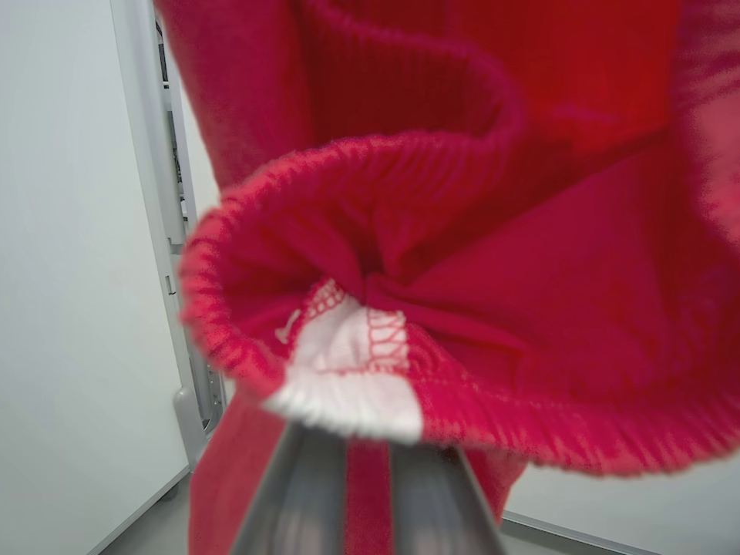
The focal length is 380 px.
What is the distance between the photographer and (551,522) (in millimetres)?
617

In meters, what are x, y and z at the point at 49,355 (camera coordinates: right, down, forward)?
(-0.421, 0.103, 0.467)

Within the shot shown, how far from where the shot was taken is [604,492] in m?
0.570

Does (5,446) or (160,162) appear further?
(160,162)

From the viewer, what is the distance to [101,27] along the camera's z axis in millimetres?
466

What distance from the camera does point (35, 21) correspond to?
0.396 meters

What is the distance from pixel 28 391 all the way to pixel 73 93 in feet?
1.259

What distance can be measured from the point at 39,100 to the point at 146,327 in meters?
0.348

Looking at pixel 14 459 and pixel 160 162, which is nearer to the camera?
pixel 14 459

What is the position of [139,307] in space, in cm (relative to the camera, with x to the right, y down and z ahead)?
(-36.7, 4.9, 58.4)

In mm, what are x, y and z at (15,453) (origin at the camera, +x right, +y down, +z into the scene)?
(-450, 224, 440)

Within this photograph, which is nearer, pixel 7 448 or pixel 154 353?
pixel 7 448

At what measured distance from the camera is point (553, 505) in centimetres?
60.7

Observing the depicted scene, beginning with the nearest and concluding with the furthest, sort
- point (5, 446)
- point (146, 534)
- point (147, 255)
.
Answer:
point (5, 446) → point (147, 255) → point (146, 534)

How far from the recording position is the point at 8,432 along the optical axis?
431 millimetres

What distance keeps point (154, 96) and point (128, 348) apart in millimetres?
396

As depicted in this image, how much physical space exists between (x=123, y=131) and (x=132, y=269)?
0.204 m

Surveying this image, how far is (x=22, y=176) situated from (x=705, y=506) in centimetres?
99.1

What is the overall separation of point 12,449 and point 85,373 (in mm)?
120

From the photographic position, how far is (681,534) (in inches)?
21.41

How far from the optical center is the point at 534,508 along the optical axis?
0.622 meters

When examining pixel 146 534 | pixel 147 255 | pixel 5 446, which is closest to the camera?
pixel 5 446

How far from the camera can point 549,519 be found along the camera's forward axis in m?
0.616
